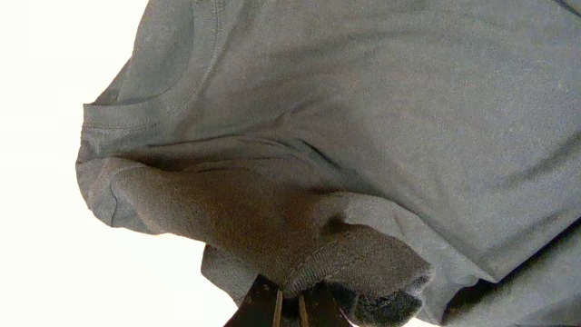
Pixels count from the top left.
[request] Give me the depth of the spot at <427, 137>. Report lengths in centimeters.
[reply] approximately 22.3 centimeters
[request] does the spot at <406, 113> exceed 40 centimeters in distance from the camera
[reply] no
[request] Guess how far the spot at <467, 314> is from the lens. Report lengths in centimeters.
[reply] approximately 24.8 centimeters
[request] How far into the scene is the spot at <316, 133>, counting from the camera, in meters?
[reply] approximately 0.227 meters
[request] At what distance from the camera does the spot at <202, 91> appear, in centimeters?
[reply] approximately 22.6 centimeters
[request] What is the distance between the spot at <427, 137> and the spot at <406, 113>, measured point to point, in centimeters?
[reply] approximately 2.4 centimeters
